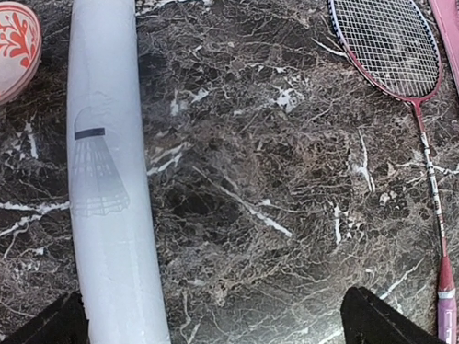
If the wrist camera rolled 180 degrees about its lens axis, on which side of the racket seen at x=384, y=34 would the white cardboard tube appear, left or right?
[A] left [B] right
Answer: B
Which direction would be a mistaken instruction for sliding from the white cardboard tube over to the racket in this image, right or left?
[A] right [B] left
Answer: B
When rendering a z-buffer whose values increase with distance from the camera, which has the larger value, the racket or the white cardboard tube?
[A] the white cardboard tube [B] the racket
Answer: B
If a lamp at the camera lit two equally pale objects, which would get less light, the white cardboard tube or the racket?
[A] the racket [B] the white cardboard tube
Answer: A
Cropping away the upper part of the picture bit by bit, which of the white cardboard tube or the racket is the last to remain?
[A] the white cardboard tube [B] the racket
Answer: A
